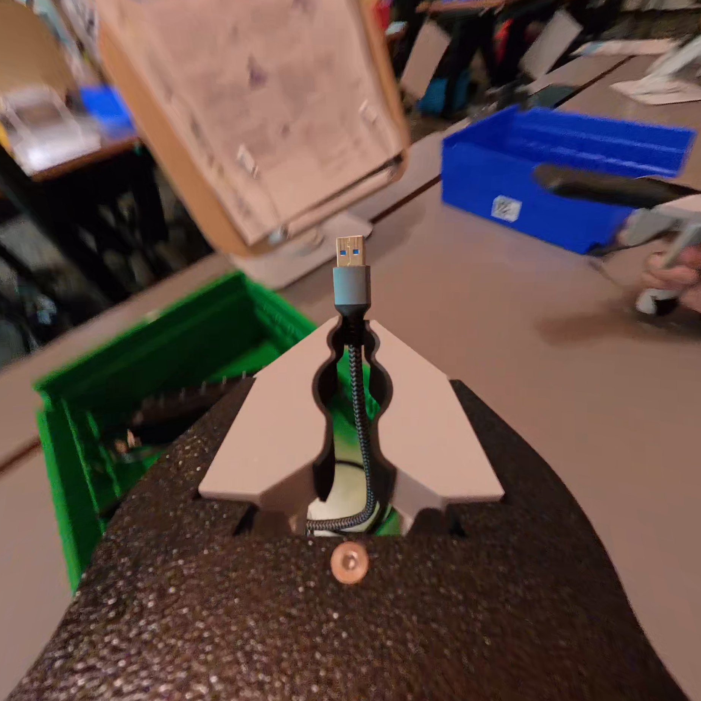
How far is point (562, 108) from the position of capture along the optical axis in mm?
850

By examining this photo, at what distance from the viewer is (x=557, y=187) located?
0.226m

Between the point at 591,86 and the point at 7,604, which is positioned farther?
the point at 591,86

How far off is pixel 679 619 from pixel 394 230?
53.9 cm

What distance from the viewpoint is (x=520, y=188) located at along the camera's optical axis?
452 mm

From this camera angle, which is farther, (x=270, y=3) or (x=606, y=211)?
(x=606, y=211)

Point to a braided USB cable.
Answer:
(360,422)

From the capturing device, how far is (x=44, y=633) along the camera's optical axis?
237mm

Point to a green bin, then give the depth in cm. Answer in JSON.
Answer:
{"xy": [177, 367], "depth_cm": 34.4}

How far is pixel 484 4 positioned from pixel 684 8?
4.824 metres

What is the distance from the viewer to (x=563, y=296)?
0.397m

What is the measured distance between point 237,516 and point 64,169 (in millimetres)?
1694

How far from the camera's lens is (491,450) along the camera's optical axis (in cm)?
7.3

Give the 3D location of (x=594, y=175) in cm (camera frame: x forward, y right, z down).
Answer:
(24.1, 19.2, -13.7)

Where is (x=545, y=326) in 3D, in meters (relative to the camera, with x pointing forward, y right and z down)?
(0.370, 0.238, -0.029)

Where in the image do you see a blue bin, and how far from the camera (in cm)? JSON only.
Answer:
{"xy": [511, 176], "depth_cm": 45.1}

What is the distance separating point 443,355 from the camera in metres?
0.360

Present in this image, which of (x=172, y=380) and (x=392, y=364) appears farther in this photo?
(x=172, y=380)

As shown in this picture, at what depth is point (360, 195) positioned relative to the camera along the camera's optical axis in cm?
42.3

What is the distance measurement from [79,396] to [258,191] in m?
0.282
